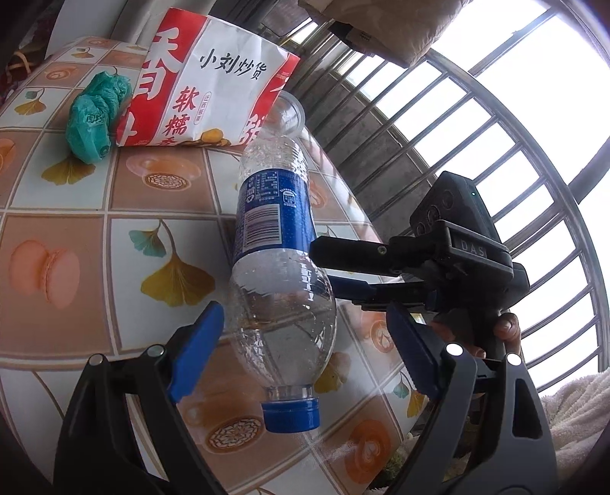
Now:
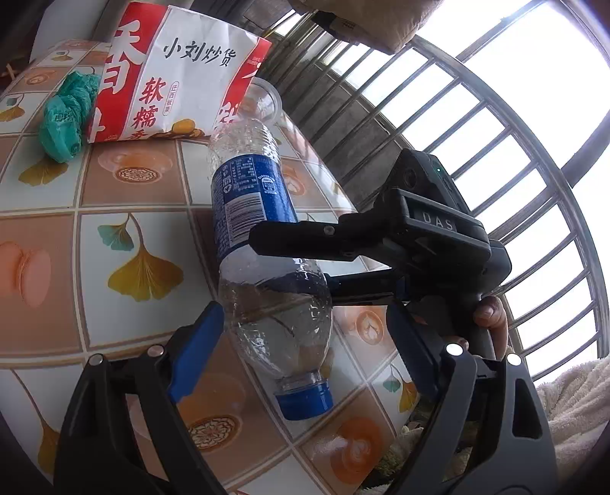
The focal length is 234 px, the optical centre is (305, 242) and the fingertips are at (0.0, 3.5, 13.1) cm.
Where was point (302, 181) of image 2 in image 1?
[322, 194]
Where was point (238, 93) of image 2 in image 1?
[265, 106]
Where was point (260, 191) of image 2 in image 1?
[279, 203]
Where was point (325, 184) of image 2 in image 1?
[342, 196]
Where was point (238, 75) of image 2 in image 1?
[267, 88]
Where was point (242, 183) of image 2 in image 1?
[264, 194]
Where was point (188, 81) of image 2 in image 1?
[220, 92]
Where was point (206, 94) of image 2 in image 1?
[236, 105]
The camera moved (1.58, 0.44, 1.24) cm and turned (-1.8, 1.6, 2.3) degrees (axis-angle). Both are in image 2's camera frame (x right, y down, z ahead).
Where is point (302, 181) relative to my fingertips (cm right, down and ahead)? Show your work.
Same point in image 1: (322, 194)
Lens distortion: small
Without the rotation = (322, 194) rotated by (1.8, -1.6, -2.3) degrees = (313, 186)
Parallax in x = 313 − 302 = 11 px
Pixels from centre = 313 − 305 = 8 px
Depth = (focal length × move right − pixels from centre × move ahead) ÷ parallax = (234 × 1.58 − 8 × 1.24) ÷ 11 = (369.72 − 9.92) ÷ 11 = 359.8 ÷ 11 = 32.7 cm
Right of the camera ≈ -0.5 cm
Down from the camera ≈ -8.7 cm
From the fingertips = (right, down, depth) − fingertips = (-0.5, -8.7, 32.7) − (0.0, 3.5, 13.1) = (-0.5, -12.2, 19.6) cm
Between the fingers? no
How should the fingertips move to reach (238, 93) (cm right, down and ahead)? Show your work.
Same point in image 1: (265, 106)
Lens distortion: too large to triangulate
Depth by eye ≈ 21.6 cm
Right of the camera ≈ -7.6 cm
Down from the camera ≈ -16.7 cm
From the fingertips = (right, down, depth) − fingertips = (-7.6, -16.7, 21.6) − (0.0, 3.5, 13.1) = (-7.6, -20.2, 8.5) cm
Between the fingers? no
